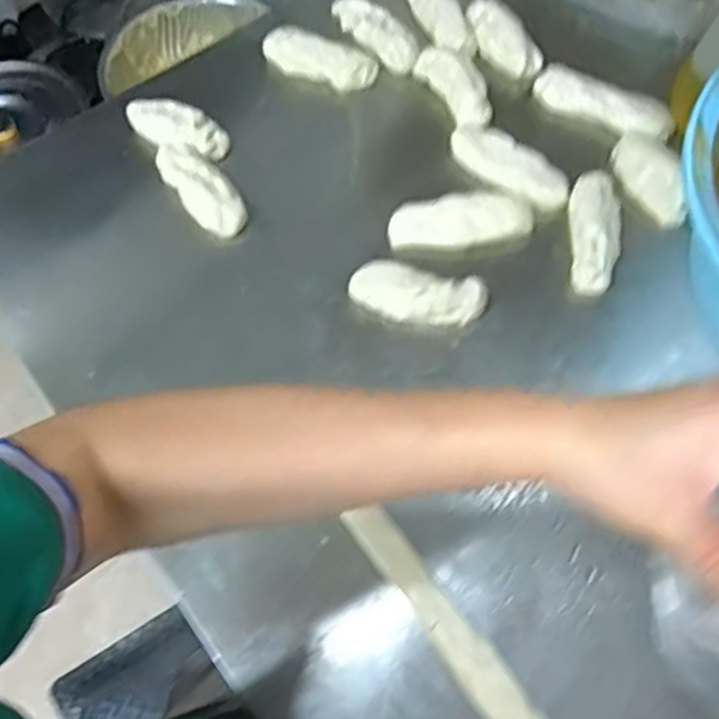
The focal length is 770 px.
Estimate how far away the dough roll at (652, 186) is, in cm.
71.0
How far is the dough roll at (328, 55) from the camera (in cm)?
78.5
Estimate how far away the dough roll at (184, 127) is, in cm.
74.8
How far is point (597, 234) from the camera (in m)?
0.683
